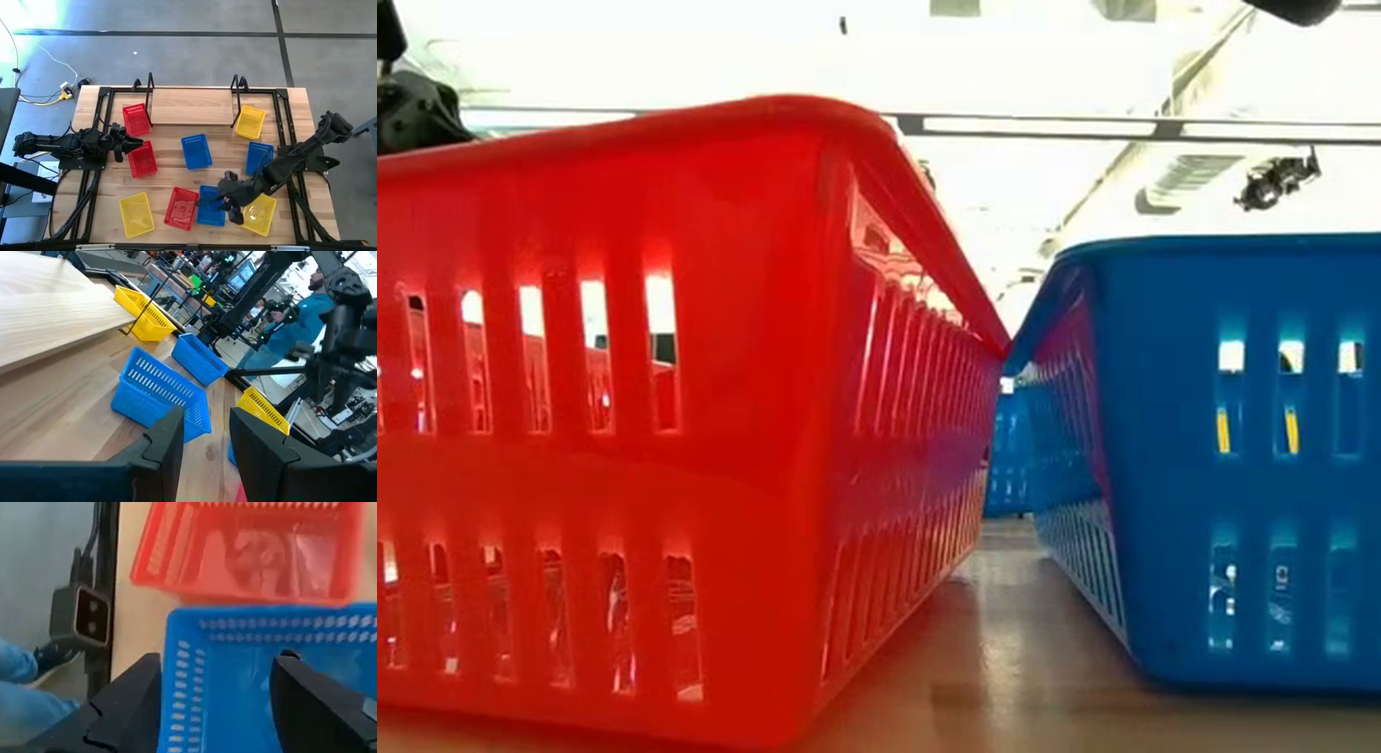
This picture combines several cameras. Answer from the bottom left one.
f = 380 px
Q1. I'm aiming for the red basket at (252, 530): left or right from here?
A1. Right

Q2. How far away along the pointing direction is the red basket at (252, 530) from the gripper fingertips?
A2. 23.0 centimeters

